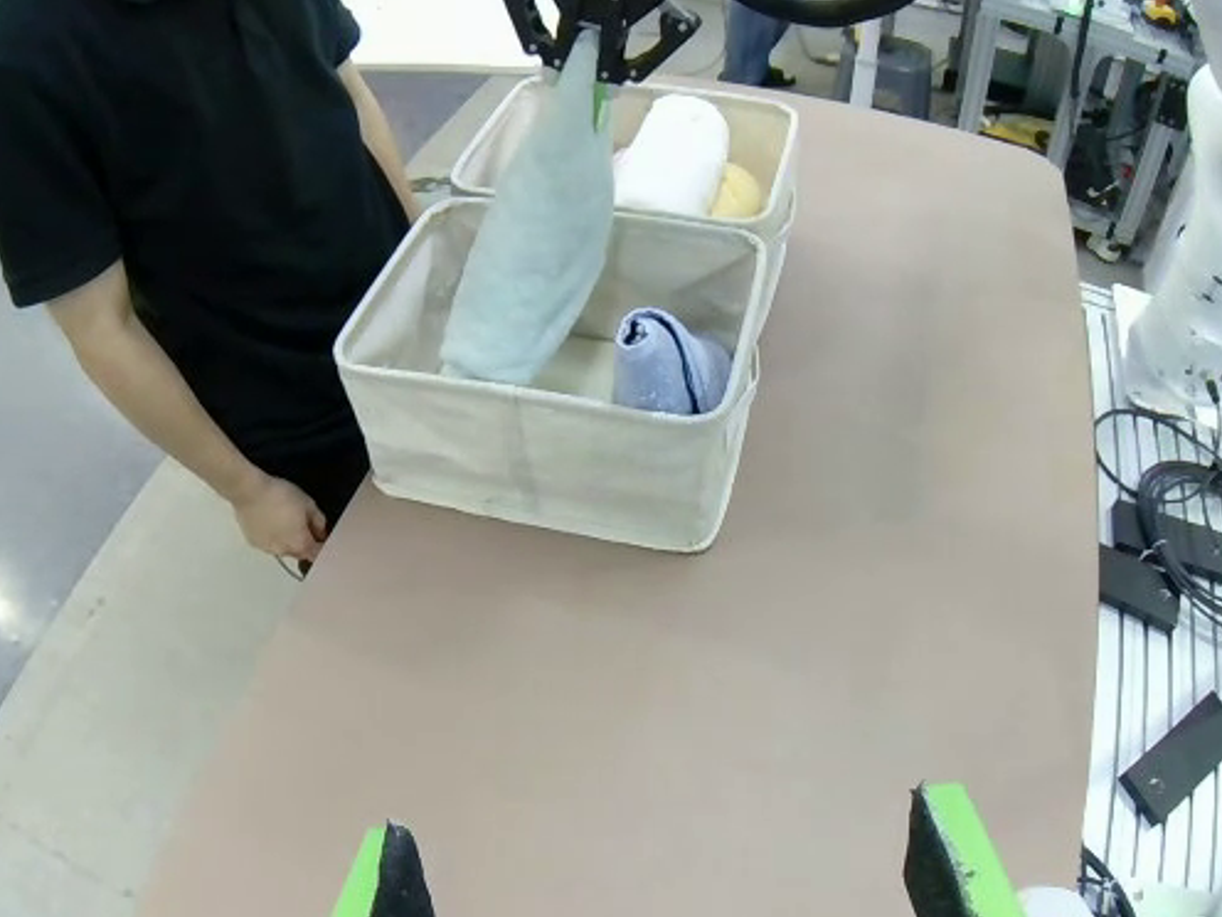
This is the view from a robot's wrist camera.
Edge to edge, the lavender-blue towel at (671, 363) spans 0.061m.
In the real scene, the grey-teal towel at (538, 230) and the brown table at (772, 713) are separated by 0.356m, point to point.
